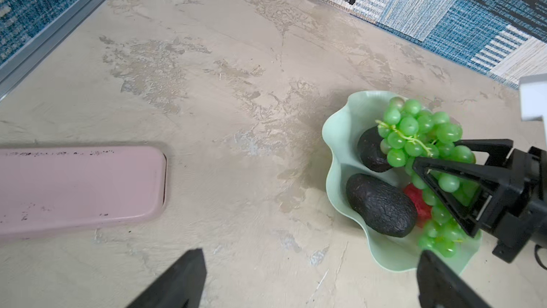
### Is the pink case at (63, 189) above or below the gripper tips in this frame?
above

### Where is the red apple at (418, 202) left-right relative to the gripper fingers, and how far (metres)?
right 0.142 m

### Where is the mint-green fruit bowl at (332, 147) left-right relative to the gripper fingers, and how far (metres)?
right 0.030 m

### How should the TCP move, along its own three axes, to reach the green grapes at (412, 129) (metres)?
right 0.115 m, then down 0.036 m, then forward 0.174 m

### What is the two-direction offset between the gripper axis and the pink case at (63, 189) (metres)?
left 0.210 m, then down 0.053 m

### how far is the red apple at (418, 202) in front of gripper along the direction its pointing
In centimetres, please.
approximately 17.5 cm

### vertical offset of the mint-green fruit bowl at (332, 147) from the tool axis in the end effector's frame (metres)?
down 0.067 m

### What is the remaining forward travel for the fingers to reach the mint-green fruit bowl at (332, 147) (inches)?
approximately 7.5 in

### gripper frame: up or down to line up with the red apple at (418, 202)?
down

